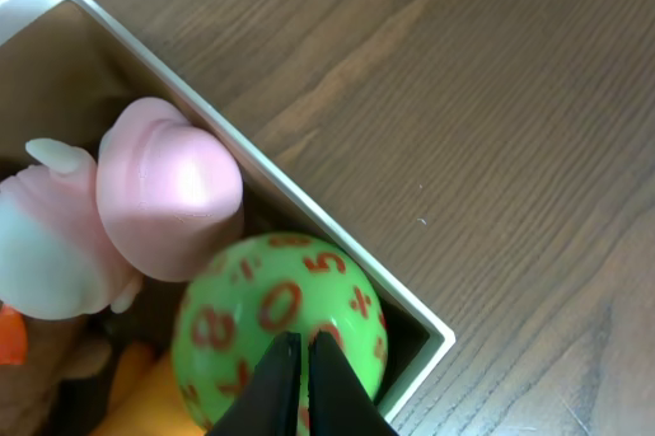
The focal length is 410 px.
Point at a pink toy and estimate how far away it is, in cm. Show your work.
Pixel: (169, 187)
Opposite edges: (112, 242), (215, 138)
Size in the image = sqrt((215 - 112)^2 + (242 - 138)^2) = 146 px
True size ≈ 4.7 cm
Depth = focal length * true size / size in the image = 410 * 4.7 / 146 = 13.2 cm
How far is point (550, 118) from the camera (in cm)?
24.3
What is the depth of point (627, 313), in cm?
21.7
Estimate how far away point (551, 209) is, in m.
0.230
